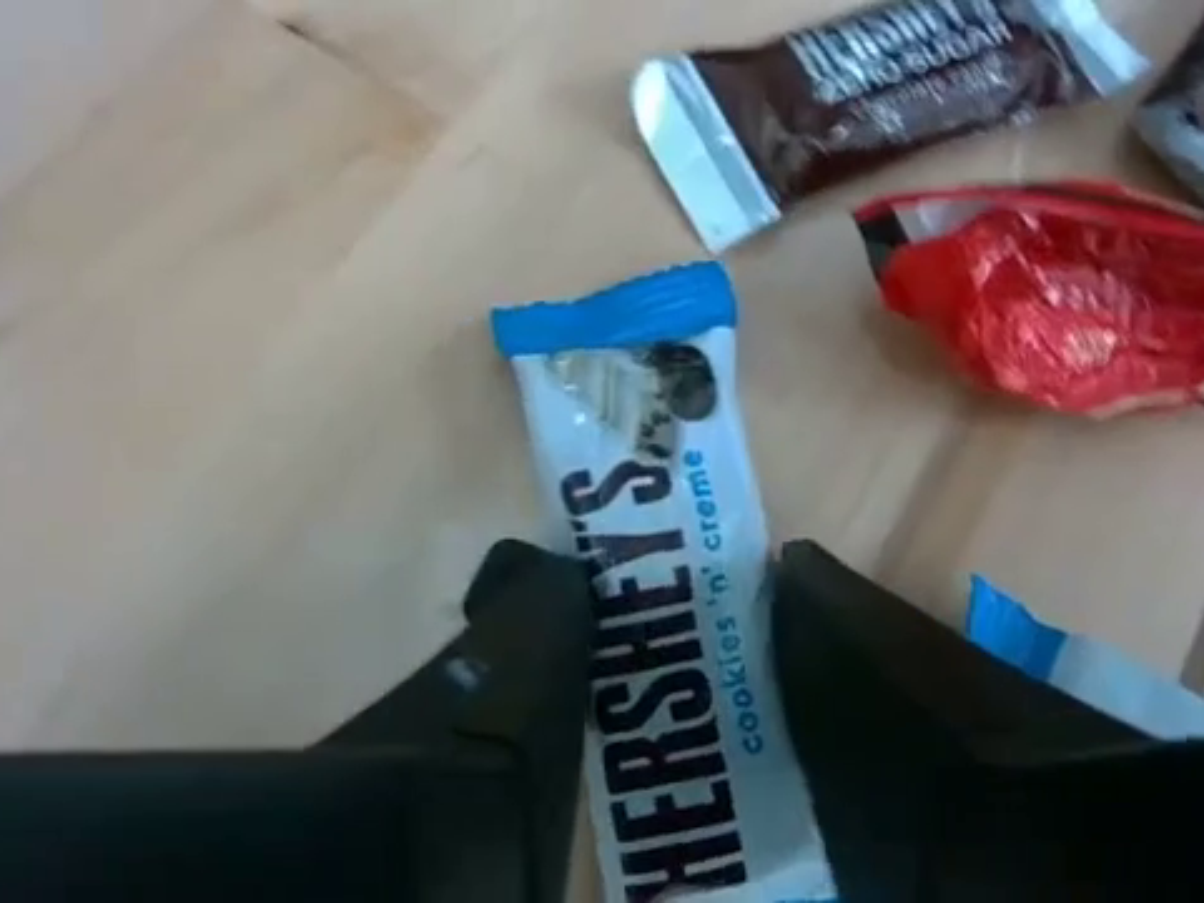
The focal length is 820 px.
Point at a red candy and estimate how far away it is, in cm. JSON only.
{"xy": [1127, 299], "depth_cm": 9.2}
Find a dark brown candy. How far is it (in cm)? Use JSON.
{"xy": [876, 91], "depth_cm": 11.1}
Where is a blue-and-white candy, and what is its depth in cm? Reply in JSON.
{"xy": [638, 430], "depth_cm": 9.3}
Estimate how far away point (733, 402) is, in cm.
9.4
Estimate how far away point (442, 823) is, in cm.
4.1
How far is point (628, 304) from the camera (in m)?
0.094
